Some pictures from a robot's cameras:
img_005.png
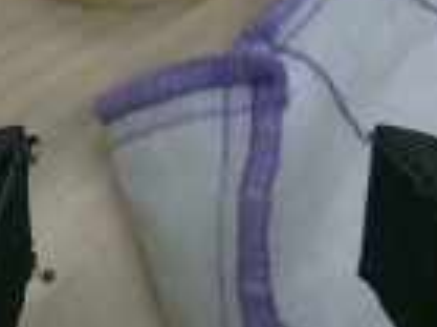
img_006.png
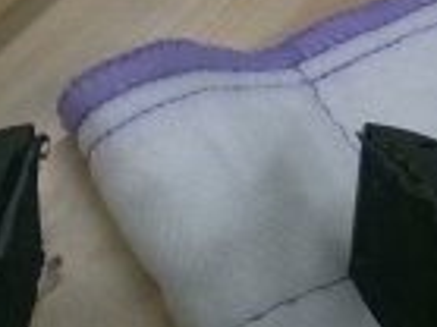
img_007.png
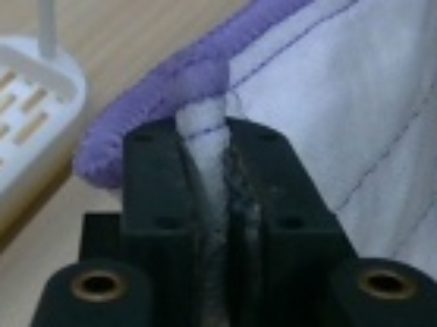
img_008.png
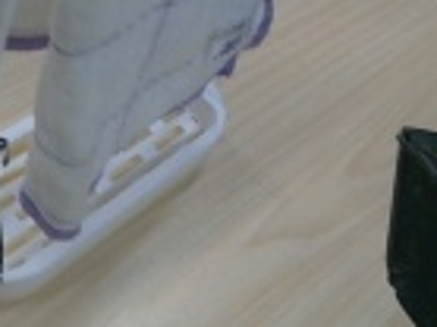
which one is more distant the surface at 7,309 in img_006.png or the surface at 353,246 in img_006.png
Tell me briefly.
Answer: The surface at 353,246 in img_006.png is deeper.
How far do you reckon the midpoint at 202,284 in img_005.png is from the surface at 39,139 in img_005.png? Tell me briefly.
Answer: 4.6 cm
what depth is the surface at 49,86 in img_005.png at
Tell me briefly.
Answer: Depth: 15.4 cm.
